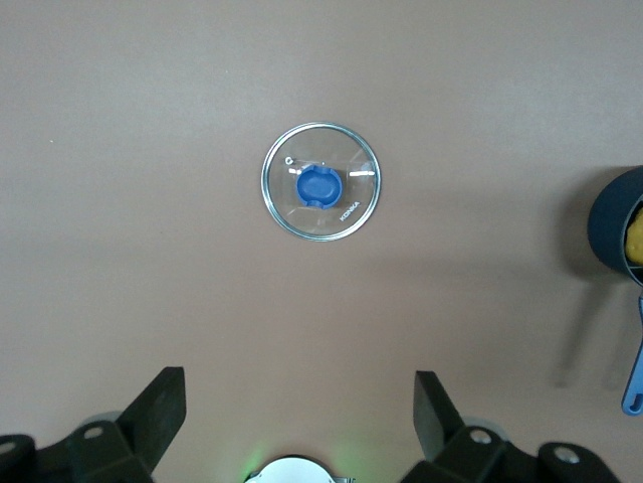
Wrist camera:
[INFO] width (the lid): 0.172m
